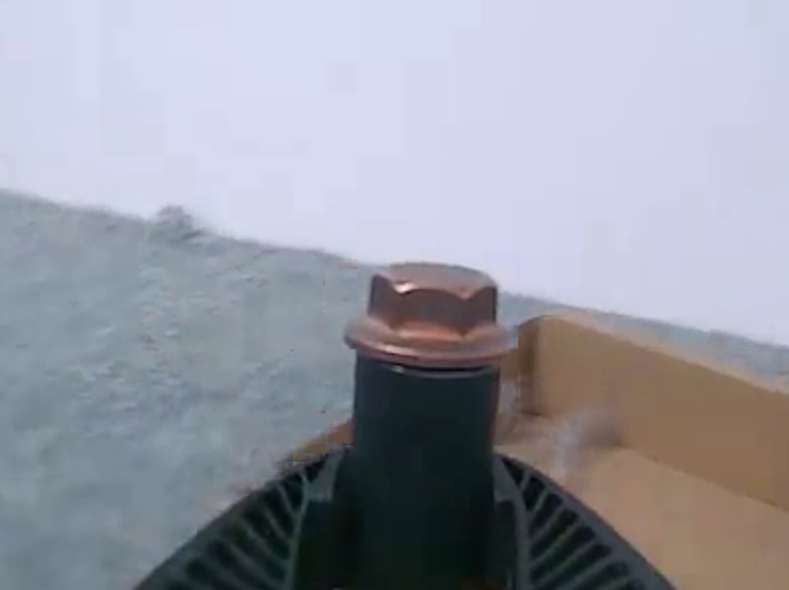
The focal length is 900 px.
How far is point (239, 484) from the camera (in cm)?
34.1
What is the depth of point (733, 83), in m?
0.463
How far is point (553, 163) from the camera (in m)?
0.511
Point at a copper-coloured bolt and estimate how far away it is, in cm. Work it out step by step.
Location: (434, 314)
Endpoints: (364, 316), (496, 316)
Size in pixels = 496 - 364 = 132 px
Physical size ~ 1.7 cm
Depth = focal length * physical size / size in pixels = 900 * 1.7 / 132 = 11.6 cm
